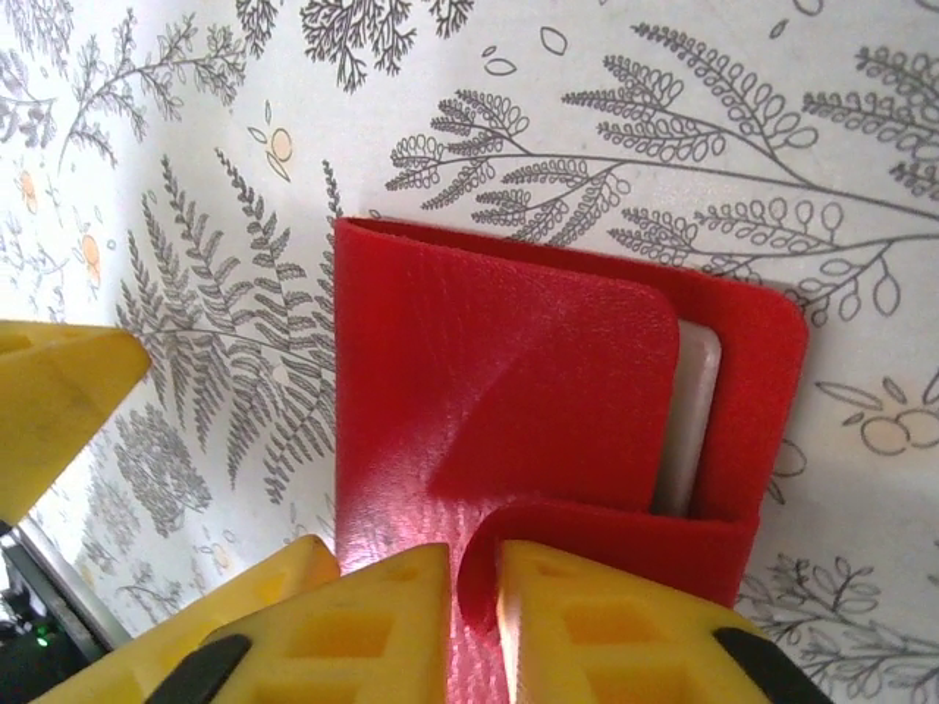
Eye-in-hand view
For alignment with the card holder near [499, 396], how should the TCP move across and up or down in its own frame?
Right: 0.1 inches, then up: 1.0 inches.

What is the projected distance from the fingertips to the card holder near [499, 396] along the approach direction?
Roughly 0.4 inches.

